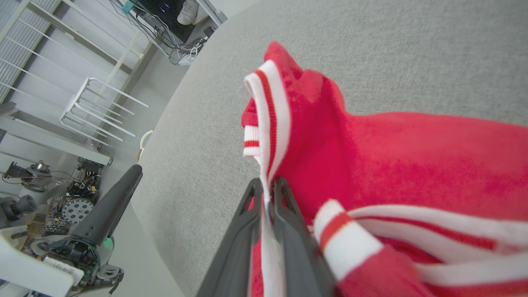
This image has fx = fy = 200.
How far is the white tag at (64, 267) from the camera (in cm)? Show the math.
Real size: about 2.7 cm
Edges: (52, 258), (80, 279)
Apparent size = sqrt((80 - 52)^2 + (279 - 258)^2) = 35 px
Depth = focal length * real size / apparent size = 200 * 2.7 / 35 = 15.4 cm
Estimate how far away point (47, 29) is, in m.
1.67
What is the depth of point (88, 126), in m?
2.01
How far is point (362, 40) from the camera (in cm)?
18.8
